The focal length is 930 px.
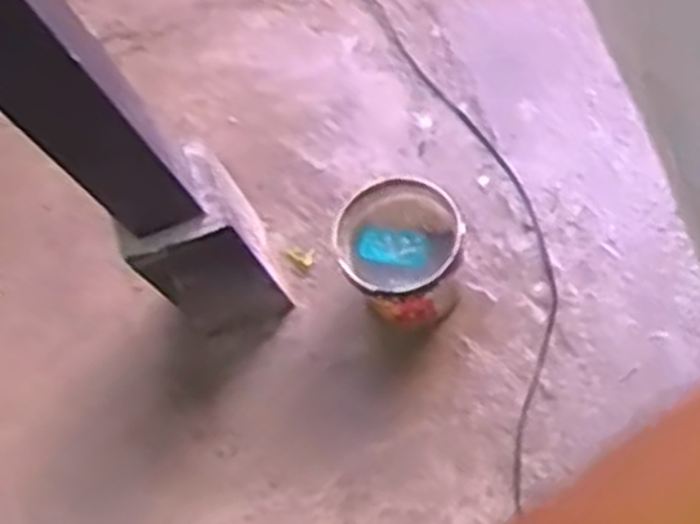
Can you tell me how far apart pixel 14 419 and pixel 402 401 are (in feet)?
2.275

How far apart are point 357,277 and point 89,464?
1.924ft

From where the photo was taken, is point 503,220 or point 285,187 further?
point 285,187

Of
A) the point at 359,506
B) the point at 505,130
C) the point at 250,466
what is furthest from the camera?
the point at 505,130

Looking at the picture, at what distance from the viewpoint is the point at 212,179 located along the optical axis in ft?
4.883

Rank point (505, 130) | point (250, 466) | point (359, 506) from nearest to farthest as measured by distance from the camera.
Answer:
point (359, 506)
point (250, 466)
point (505, 130)

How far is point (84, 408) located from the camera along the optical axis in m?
1.792

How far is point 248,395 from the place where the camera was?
1721 millimetres

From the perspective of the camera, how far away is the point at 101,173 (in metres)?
1.251

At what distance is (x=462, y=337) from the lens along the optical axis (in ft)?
5.429

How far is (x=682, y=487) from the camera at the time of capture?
341 mm

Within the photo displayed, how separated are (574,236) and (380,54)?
0.551m

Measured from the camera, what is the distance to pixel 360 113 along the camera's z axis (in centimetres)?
183.3

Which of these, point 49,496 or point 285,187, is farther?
point 285,187

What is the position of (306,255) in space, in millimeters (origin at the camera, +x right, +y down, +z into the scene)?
(-71, -10, 1802)

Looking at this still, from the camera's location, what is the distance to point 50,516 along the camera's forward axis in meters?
1.709

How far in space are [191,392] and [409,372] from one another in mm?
392

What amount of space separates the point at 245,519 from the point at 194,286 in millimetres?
390

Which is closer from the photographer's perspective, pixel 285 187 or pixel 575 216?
pixel 575 216

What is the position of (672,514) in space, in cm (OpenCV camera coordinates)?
(12.4, 9.8, 34.1)

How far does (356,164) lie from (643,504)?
60.53 inches

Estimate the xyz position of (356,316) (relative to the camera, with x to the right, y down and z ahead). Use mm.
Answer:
(19, 102, 1781)

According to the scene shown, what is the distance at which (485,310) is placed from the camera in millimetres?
1661
